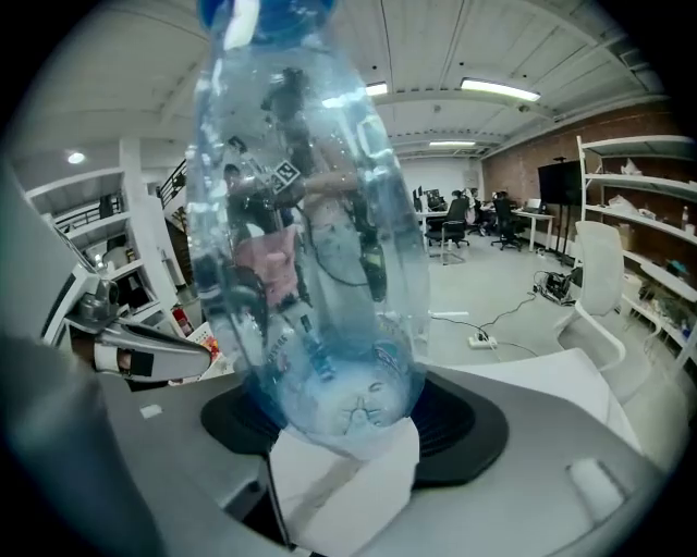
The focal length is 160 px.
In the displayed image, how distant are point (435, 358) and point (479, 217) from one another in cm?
481.5

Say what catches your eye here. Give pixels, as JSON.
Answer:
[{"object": "clear bottle", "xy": [310, 250]}]

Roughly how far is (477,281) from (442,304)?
0.72m

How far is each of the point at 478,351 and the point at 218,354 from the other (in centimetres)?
134.7

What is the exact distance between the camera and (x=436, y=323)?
1.21 metres

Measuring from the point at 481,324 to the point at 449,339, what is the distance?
0.34 metres

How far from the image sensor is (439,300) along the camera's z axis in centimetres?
147.7

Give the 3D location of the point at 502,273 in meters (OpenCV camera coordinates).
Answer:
(2.020, -0.136, 1.698)

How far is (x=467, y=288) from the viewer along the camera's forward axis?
5.127 ft

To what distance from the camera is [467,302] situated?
1.35 metres

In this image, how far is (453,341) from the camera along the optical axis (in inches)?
39.46

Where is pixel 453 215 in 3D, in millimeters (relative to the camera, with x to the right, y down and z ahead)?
(1619, -1053, 2191)

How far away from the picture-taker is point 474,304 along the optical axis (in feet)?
4.31

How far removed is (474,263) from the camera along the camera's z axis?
2.13 metres

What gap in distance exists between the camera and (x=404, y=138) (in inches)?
132.47

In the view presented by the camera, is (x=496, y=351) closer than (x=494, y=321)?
Yes
